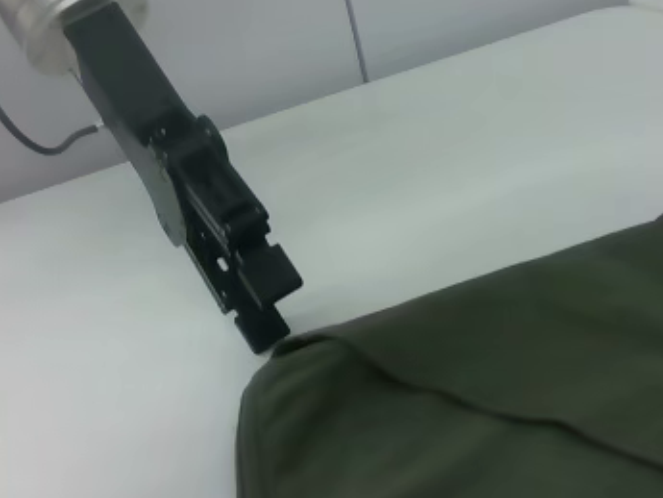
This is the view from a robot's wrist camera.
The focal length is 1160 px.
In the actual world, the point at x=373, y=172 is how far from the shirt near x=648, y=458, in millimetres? 327 millimeters
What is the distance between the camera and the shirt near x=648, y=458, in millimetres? 368 millimeters
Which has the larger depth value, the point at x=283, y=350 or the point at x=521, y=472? the point at x=283, y=350
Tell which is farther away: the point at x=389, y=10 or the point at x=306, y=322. the point at x=389, y=10
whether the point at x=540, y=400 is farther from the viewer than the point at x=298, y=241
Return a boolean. false
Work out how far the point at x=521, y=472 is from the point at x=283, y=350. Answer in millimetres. 130 millimeters
